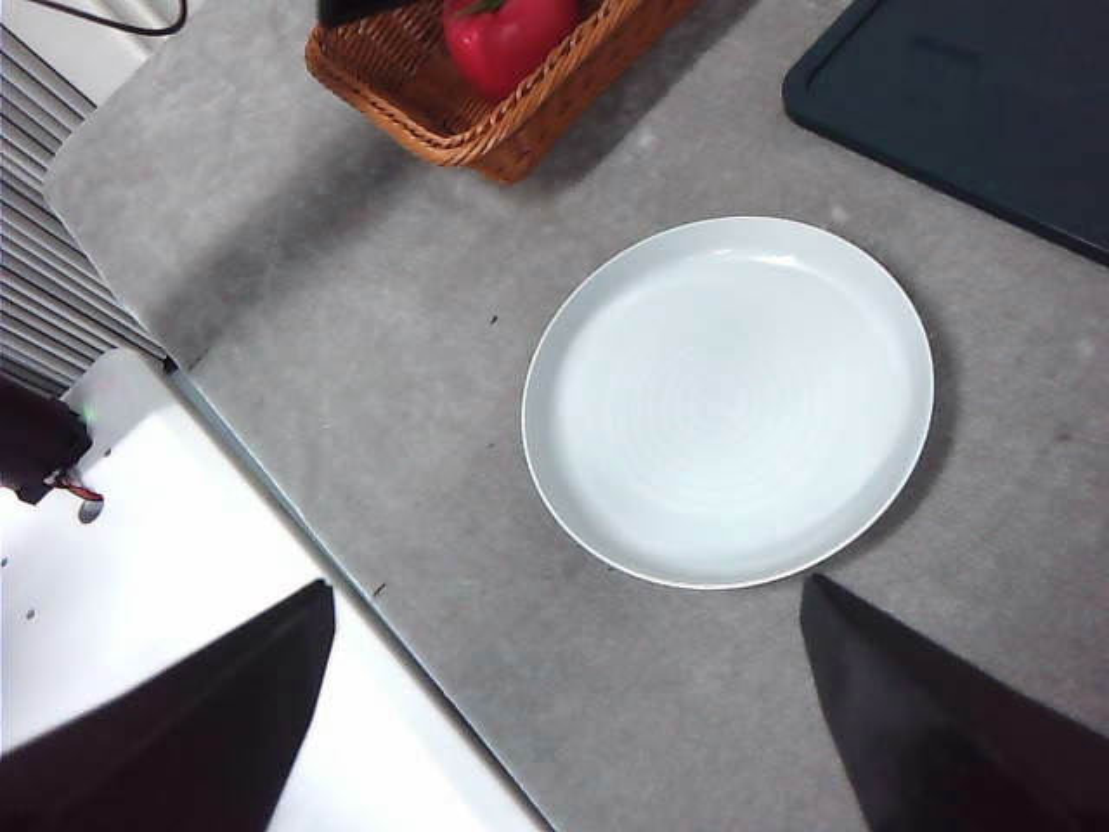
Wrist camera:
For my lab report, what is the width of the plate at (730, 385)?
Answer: 18 cm
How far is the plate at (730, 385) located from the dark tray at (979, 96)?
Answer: 19 cm
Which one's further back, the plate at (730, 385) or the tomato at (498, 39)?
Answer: The tomato
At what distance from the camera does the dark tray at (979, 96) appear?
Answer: 38 cm
